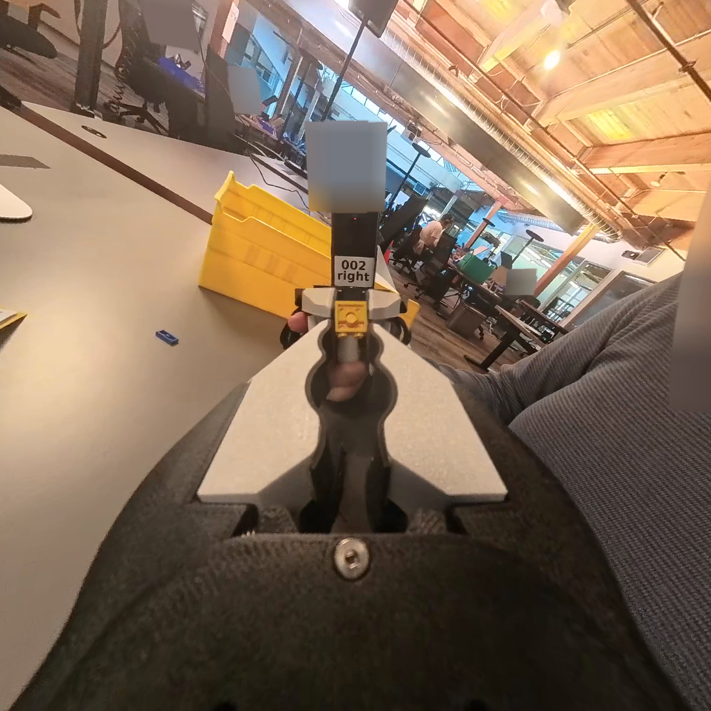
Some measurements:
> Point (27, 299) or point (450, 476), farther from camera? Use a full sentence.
Comparing point (450, 476) and point (27, 299), the more distant object is point (27, 299).
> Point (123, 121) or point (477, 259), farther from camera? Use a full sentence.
Comparing point (477, 259) and point (123, 121), the more distant object is point (477, 259).
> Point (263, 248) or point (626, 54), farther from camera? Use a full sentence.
Comparing point (626, 54) and point (263, 248), the more distant object is point (626, 54).
